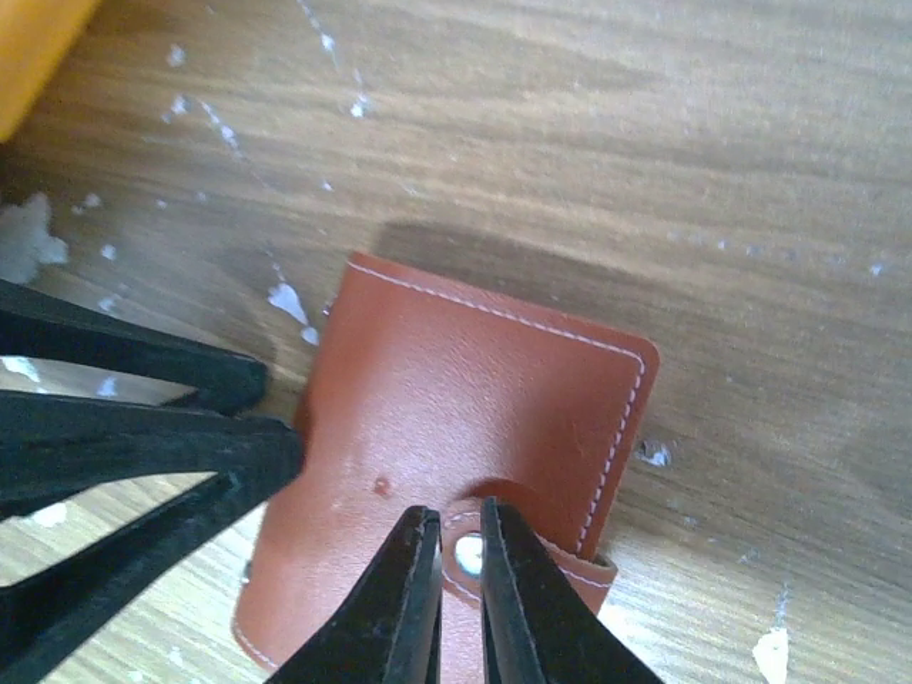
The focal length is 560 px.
What is the lateral distance, with direction, from the gripper tips to the orange bin at (39, 29) (metres)? A rough figure will do.
Answer:
left: 0.13
To get the tool pointing straight at the reddish-brown card holder at (453, 392), which way do I go and by how much (metres)? A rough figure will do.
Answer:
left: 0.00, up: 0.01
How far does the arm still need to advance before the fingertips are even with the orange bin at (39, 29) (metres)? A rough figure will do. Just the number.
Answer:
0.12
i need the depth for the reddish-brown card holder at (453, 392)
In metres, please. A rough figure will do. Just the number.
Answer:
0.12
